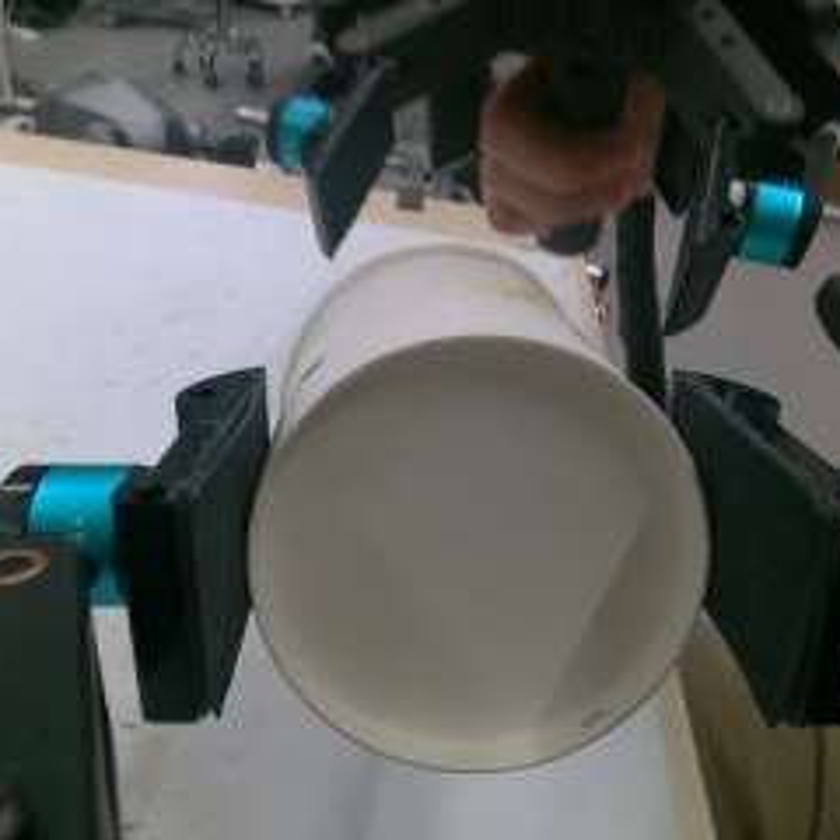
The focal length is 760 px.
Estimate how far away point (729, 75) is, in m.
0.15
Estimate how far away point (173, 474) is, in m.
0.08
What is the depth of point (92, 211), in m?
0.47
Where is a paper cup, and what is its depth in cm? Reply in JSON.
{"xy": [477, 530], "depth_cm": 8.3}
